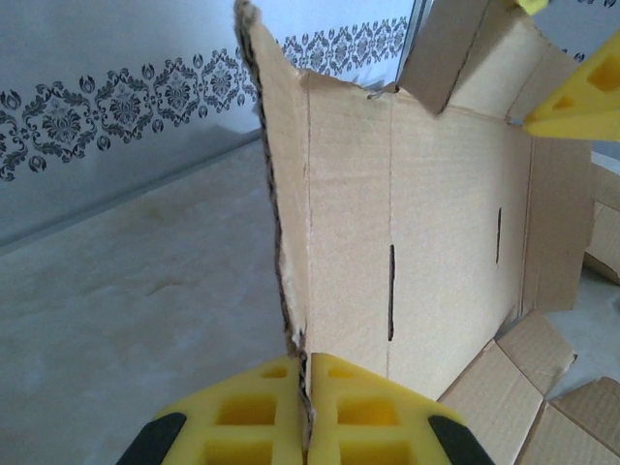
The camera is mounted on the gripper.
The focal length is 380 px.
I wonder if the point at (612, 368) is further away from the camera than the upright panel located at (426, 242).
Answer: yep
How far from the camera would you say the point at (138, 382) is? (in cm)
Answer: 23.4cm
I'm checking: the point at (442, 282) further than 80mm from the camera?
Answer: yep
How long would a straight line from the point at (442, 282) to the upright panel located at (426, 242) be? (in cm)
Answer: 3.0cm
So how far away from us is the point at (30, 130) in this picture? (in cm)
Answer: 31.2cm
